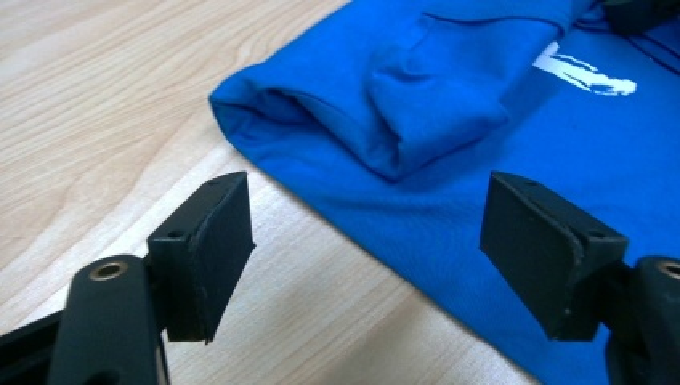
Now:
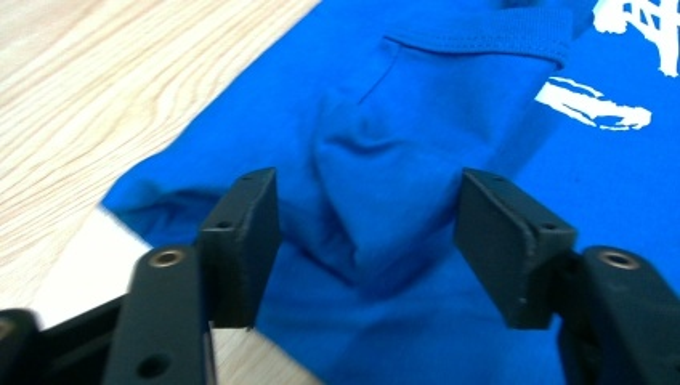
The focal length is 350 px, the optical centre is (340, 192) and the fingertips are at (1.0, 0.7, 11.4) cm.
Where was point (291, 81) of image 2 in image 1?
[350, 35]
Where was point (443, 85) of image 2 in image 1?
[468, 44]
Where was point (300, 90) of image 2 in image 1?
[357, 42]
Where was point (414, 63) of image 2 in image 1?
[446, 29]
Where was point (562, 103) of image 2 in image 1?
[563, 72]
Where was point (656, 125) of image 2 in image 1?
[641, 94]
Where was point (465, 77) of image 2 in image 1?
[487, 37]
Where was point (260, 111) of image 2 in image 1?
[327, 50]
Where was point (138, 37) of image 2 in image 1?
[224, 5]
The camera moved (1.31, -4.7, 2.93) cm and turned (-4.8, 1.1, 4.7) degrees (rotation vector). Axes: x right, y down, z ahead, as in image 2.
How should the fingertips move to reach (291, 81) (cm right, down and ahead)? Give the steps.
Same point in image 1: (350, 35)
Lens distortion: small
Corrected for the turn = (350, 35) rotated by (4.8, -1.1, -4.7) degrees = (329, -2)
Parallax in y = -2 − 81 = -83 px
Pixels from centre = -2 − 192 = -194 px
Depth = (focal length × move down − pixels from centre × move ahead) ÷ parallax = (350 × (-4.7) − (-194) × 2.93) ÷ (-83) = (-1645 − (-568.42)) ÷ (-83) = -1076.58 ÷ (-83) = 13.0 cm
Right of the camera = (x − centre x) × depth ÷ focal length = (291 − 340) × 13.0 ÷ 350 = -1.8 cm
Down from the camera = (y − centre y) × depth ÷ focal length = (81 − 192) × 13.0 ÷ 350 = -4.1 cm
Offset = (right, down, depth) − fingertips = (-1.8, -4.1, 13.0) − (1.0, 0.7, 11.4) = (-2.8, -4.8, 1.6) cm
Between the fingers? no
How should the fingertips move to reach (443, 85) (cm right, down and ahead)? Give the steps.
Same point in image 1: (468, 44)
Lens distortion: small
Corrected for the turn = (468, 44) rotated by (4.8, -1.1, -4.7) degrees = (451, -1)
Parallax in y = -1 − 85 = -86 px
Pixels from centre = -1 − 192 = -193 px
Depth = (focal length × move down − pixels from centre × move ahead) ÷ parallax = (350 × (-4.7) − (-193) × 2.93) ÷ (-86) = (-1645 − (-565.49)) ÷ (-86) = -1079.51 ÷ (-86) = 12.6 cm
Right of the camera = (x − centre x) × depth ÷ focal length = (443 − 340) × 12.6 ÷ 350 = 3.7 cm
Down from the camera = (y − centre y) × depth ÷ focal length = (85 − 192) × 12.6 ÷ 350 = -3.9 cm
Offset = (right, down, depth) − fingertips = (3.7, -3.9, 12.6) − (1.0, 0.7, 11.4) = (2.7, -4.6, 1.2) cm
Between the fingers? no
